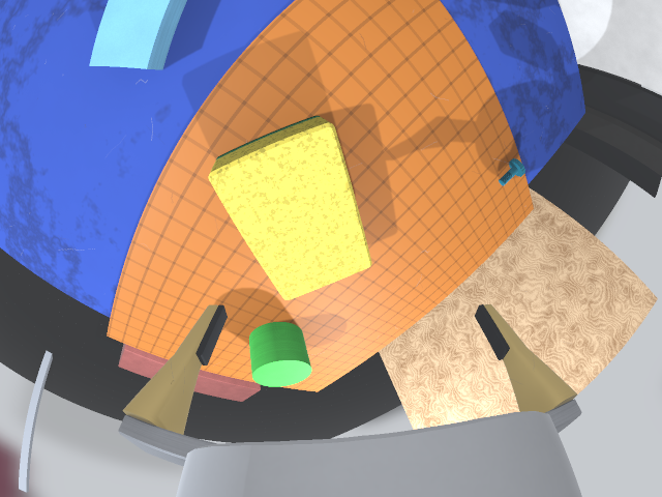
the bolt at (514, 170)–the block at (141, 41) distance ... 0.301 m
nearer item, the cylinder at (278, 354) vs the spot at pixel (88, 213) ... the spot at pixel (88, 213)
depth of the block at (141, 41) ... 0.072 m
